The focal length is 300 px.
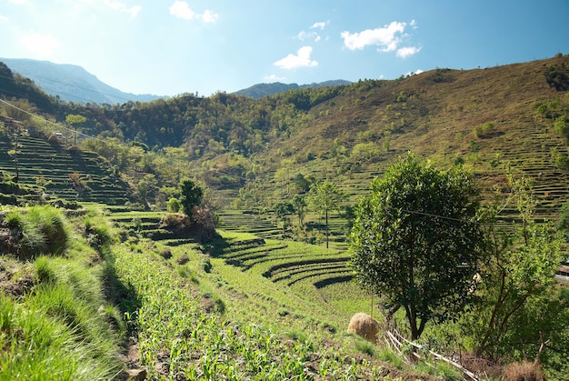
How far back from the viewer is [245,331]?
6363 millimetres

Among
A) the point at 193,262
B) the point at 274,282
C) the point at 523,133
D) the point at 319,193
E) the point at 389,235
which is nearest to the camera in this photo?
the point at 389,235

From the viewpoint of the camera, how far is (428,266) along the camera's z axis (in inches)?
468

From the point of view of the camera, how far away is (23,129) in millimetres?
64750

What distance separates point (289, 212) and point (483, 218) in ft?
210

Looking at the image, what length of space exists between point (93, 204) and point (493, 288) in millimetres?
53099

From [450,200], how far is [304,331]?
8106mm

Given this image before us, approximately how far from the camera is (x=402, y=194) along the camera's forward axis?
40.3ft

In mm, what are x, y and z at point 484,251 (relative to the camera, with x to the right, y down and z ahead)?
(8384, 2547, 12656)

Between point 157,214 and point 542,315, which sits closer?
point 542,315

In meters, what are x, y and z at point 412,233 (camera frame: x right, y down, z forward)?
(5.08, 1.70, 12.05)

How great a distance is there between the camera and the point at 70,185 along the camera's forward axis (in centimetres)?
5244

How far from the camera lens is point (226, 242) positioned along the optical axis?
4719 centimetres

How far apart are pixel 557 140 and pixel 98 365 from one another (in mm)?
89504

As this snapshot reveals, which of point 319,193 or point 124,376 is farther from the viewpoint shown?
point 319,193

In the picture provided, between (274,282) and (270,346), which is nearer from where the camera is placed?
(270,346)

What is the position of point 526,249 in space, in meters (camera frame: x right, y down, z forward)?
(9.90, 2.41, 12.37)

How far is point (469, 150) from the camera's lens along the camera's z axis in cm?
7625

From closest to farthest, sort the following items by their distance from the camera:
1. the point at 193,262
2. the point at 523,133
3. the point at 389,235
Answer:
the point at 389,235 < the point at 193,262 < the point at 523,133

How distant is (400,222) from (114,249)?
1289 cm

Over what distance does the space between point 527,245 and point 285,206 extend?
63280 mm

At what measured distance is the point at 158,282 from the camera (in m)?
10.6

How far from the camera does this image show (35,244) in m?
6.76
